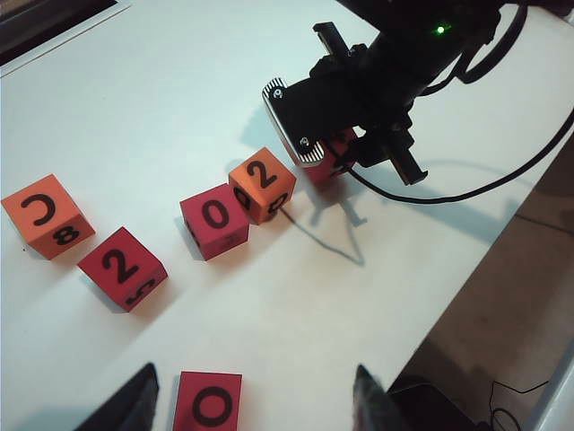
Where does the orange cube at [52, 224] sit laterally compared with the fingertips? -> Left by 8.3 inches.
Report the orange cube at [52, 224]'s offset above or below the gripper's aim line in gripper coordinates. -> Down by 4.2 inches.
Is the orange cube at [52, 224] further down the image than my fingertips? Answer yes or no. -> No.
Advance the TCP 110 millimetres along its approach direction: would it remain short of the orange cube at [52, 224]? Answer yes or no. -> Yes.
